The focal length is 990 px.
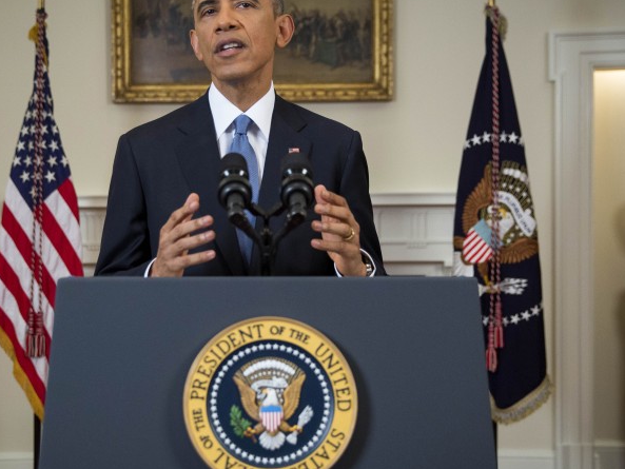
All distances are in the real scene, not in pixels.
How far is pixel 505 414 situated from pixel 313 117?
2741 mm

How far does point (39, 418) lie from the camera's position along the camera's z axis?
14.5 feet

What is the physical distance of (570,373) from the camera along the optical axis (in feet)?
17.8

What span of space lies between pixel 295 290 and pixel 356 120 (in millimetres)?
4093

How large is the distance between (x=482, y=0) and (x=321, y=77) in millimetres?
953

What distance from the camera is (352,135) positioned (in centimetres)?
217

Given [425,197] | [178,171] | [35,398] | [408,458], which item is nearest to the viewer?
[408,458]

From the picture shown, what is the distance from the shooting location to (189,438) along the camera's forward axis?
131 cm

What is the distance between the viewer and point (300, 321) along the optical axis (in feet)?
4.43

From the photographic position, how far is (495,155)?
450cm

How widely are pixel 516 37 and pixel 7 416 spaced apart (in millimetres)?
3453

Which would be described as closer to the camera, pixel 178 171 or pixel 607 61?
pixel 178 171

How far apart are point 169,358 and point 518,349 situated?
343cm

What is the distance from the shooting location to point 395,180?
5.40m

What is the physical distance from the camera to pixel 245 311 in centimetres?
135

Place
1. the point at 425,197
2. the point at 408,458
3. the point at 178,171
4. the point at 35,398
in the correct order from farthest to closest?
1. the point at 425,197
2. the point at 35,398
3. the point at 178,171
4. the point at 408,458

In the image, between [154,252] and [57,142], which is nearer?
[154,252]

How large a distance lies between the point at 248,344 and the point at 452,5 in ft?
14.3

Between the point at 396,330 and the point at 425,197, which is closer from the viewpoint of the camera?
the point at 396,330

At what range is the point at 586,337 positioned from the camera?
5.41 m

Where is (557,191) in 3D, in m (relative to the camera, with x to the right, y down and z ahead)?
(1.31, -0.23, 5.39)

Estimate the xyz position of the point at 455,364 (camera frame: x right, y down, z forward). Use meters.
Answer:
(0.20, 0.18, 1.38)

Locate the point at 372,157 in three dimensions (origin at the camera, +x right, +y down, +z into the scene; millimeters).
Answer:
(326, -419, 5413)
